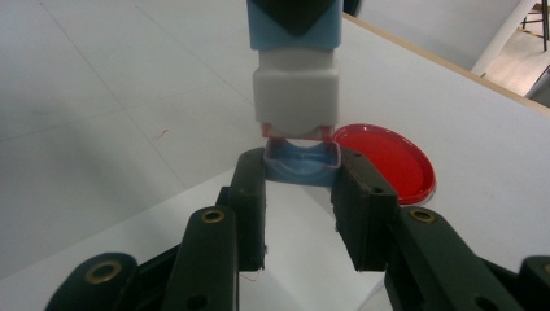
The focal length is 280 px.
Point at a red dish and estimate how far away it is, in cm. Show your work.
Pixel: (400, 160)
Edge pixels: (356, 125), (429, 195)
Apparent size = √((429 - 356)² + (195 - 125)²) = 101 px
True size ≈ 7.2 cm
Distance = focal length · true size / apparent size = 280 · 7.2 / 101 = 20.0 cm
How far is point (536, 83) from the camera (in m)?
1.29
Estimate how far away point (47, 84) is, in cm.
21.4
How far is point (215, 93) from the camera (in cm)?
24.4
